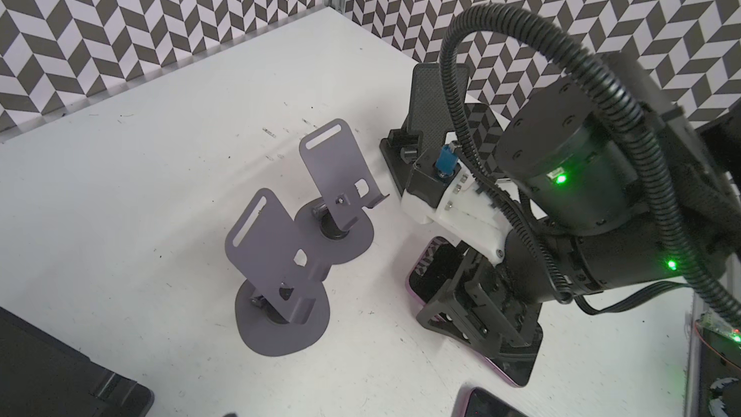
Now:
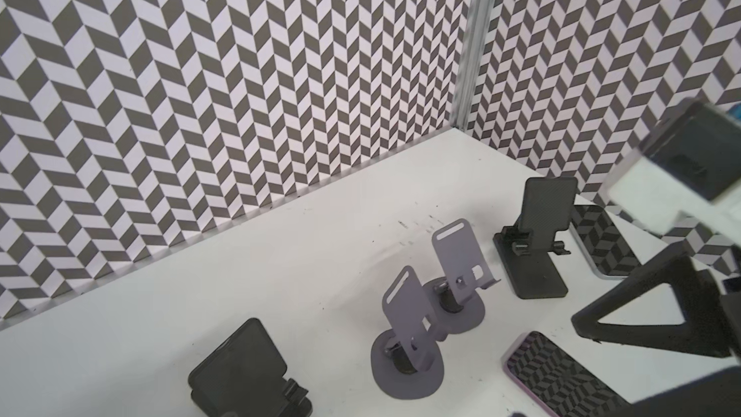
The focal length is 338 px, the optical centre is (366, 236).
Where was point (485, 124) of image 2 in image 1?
[366, 5]
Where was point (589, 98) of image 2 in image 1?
out of view
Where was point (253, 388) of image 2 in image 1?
[21, 415]
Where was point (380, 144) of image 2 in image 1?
[234, 24]
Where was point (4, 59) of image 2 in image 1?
out of view
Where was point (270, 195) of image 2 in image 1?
[61, 95]
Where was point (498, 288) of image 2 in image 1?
[386, 205]
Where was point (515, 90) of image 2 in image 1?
out of view
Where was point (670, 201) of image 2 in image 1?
moved
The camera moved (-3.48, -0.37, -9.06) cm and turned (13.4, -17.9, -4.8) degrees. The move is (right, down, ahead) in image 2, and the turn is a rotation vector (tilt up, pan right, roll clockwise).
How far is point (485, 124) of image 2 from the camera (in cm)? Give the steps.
In image 1: (366, 5)
Lens distortion: small, but non-square pixels can throw off triangulation
Depth by eye ~ 77.5 cm
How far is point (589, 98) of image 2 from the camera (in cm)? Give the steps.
In image 1: out of view, so can't triangulate
Depth by eye ~ 59.1 cm
